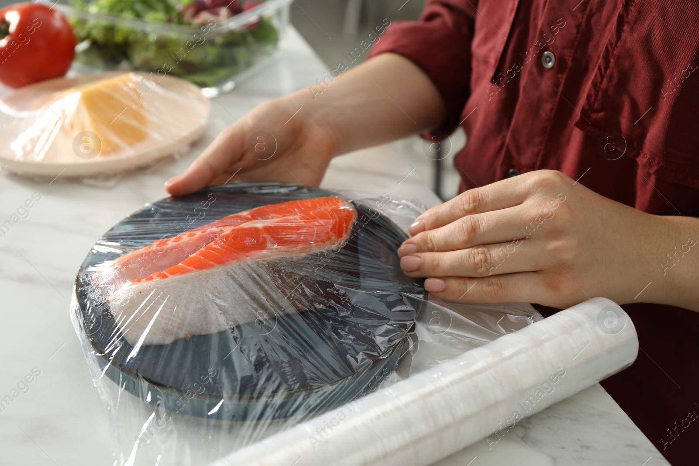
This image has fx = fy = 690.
The raw fish fillet vs the dark blue plate at (274, 348): which is larger in real life? Answer: The dark blue plate.
Would you mind estimating how wide the raw fish fillet is in mm? No need to be exact. Answer: 76 millimetres.
Width of the cheese wedge greater than 100 millimetres? Answer: No.
